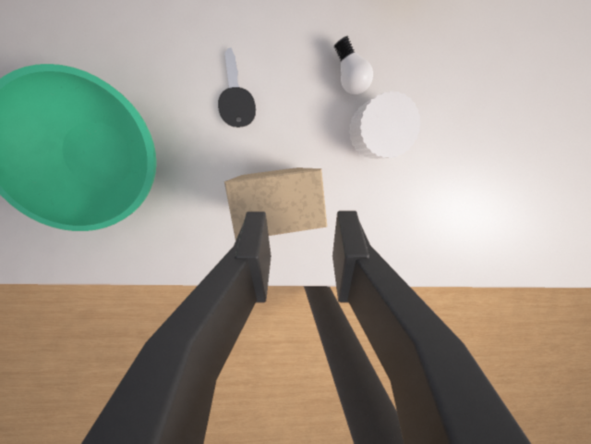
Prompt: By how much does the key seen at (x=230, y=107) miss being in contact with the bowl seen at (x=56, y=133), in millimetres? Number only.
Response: 50

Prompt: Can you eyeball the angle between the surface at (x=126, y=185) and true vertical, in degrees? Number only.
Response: 56

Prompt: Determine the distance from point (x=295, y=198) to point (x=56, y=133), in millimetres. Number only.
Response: 181

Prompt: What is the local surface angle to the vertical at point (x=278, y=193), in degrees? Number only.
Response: 90

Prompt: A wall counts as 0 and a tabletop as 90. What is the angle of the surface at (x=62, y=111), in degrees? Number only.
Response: 53

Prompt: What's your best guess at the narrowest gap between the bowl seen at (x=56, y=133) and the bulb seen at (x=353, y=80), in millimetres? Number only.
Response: 138

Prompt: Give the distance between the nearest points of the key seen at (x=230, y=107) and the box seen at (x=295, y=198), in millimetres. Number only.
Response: 36

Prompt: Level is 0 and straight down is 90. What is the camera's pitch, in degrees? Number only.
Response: 76

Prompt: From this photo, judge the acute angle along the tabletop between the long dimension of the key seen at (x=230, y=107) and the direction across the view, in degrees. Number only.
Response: 86

